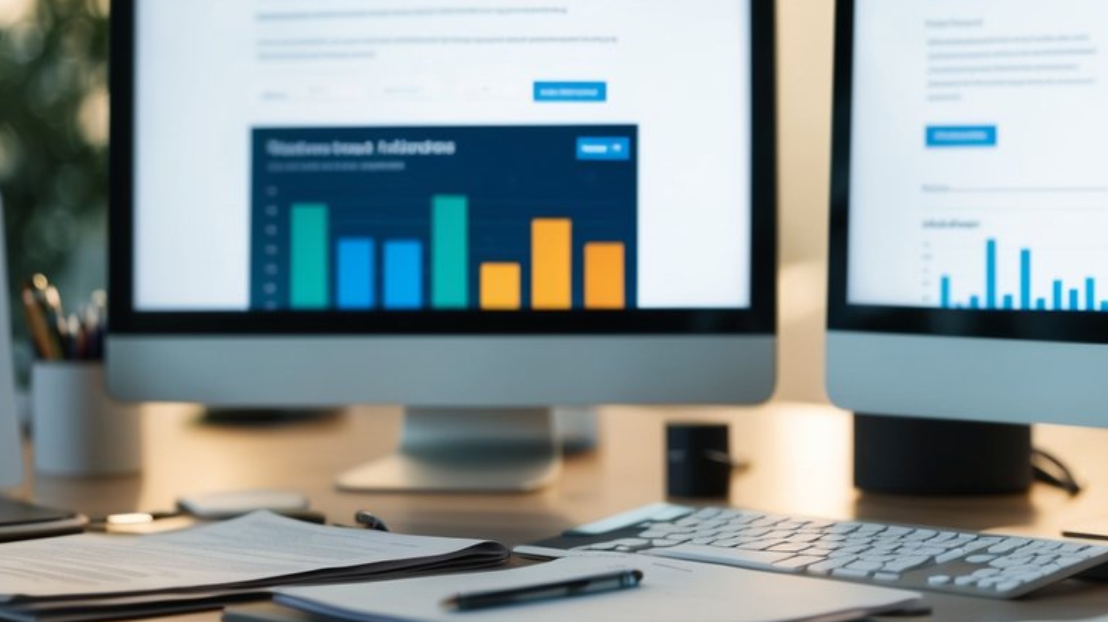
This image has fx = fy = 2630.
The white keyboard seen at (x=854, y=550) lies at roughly 170.7 centimeters from the camera.
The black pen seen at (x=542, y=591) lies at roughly 153.6 centimeters from the camera.
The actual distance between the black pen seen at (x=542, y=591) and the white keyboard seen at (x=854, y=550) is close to 25.3 centimeters.
